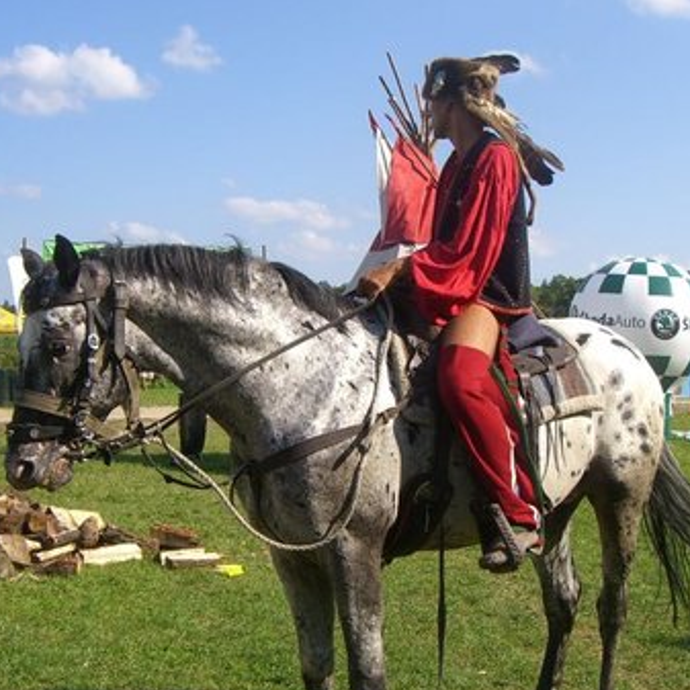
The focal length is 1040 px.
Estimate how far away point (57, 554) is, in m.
8.727
